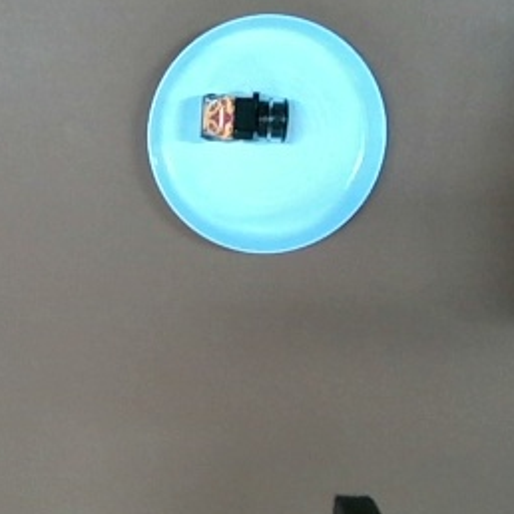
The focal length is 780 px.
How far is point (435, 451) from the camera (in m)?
0.666
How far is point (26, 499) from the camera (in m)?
0.689
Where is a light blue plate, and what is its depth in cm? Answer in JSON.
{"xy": [252, 196], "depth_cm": 62.6}
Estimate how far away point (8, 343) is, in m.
0.663
